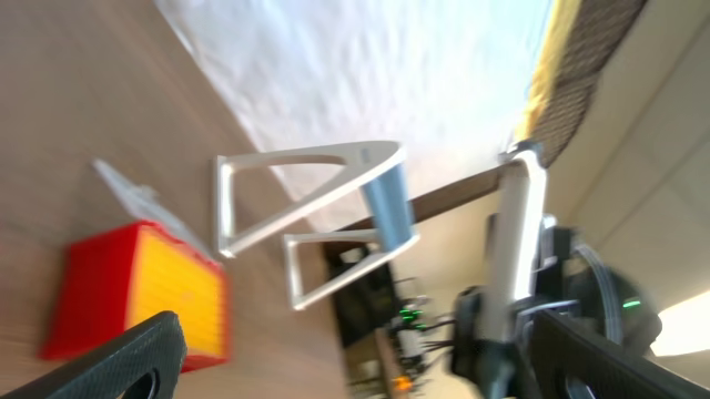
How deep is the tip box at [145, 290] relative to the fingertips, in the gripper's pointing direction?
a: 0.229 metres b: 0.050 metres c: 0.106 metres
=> c
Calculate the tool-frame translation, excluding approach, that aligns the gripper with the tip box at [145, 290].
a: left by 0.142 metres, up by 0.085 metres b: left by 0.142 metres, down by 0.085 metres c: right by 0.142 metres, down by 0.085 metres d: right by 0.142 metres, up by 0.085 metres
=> b
